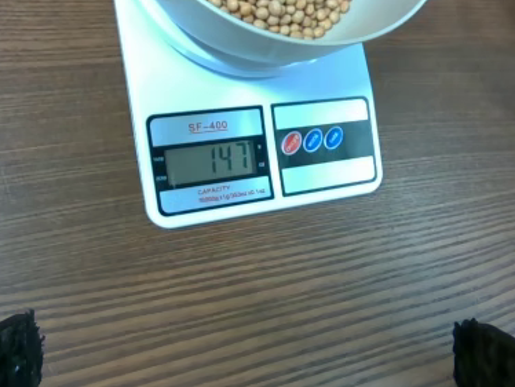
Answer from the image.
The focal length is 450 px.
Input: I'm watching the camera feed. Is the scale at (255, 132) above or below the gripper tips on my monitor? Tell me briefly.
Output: The scale at (255, 132) appears above the gripper tips in the picture.
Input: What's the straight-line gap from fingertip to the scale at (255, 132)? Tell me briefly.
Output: The scale at (255, 132) lies roughly 179 millimeters from the fingertips.
